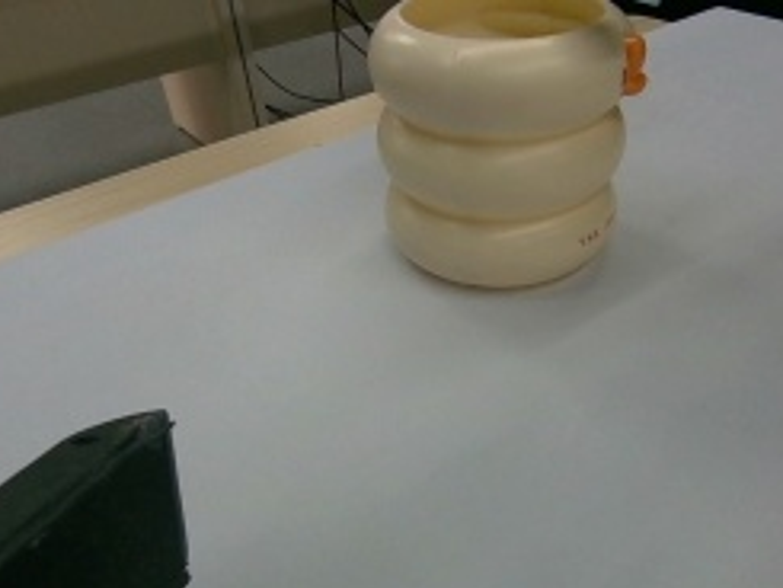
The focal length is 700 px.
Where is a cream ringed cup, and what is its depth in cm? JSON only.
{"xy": [500, 145], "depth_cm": 25.3}
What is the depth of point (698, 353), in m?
0.27
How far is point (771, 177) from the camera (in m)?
0.37
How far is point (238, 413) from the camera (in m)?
0.25
